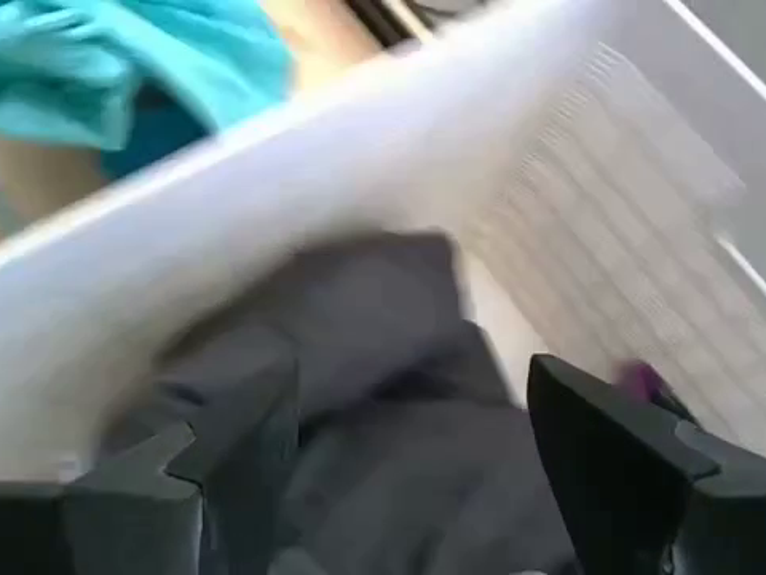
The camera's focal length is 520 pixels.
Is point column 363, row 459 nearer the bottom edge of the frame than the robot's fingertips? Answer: yes
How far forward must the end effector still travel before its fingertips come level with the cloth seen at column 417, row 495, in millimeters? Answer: about 75mm
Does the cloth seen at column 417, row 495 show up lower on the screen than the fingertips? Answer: yes
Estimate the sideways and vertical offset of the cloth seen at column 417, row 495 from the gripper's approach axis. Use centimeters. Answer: right: 1.2cm; down: 10.0cm
